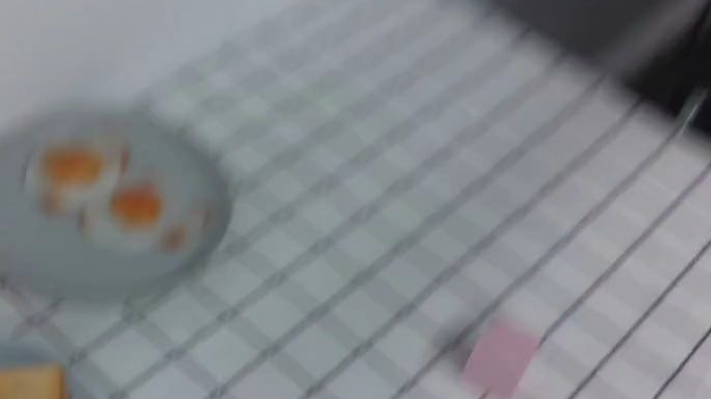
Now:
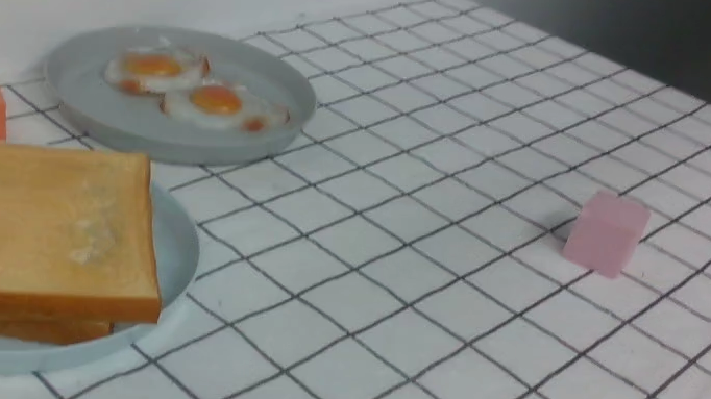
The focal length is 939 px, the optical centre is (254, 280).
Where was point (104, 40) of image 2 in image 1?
[22, 149]
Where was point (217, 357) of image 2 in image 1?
out of view
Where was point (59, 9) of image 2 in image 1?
out of view
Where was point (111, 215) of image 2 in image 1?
out of view
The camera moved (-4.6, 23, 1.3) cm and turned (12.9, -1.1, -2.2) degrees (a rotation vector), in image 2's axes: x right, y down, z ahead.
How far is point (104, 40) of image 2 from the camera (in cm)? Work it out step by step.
Same point in image 1: (22, 149)
Lens distortion: small
Corrected for the turn = (22, 149) rotated by (-12.9, 1.1, 2.2) degrees = (44, 353)
Shift in y = 353 − 40 = 313 px
Pixels from centre = 353 − 280 = 73 px
Depth = (focal length × move down − pixels from centre × move ahead) / shift = (939 × 23 − 73 × 1.3) / 313 = (21597 − 94.9) / 313 = 21502.1 / 313 = 68.7 cm
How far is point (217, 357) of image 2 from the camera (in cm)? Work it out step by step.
Same point in image 1: out of view, so can't triangulate
Estimated depth ≈ 44.9 cm
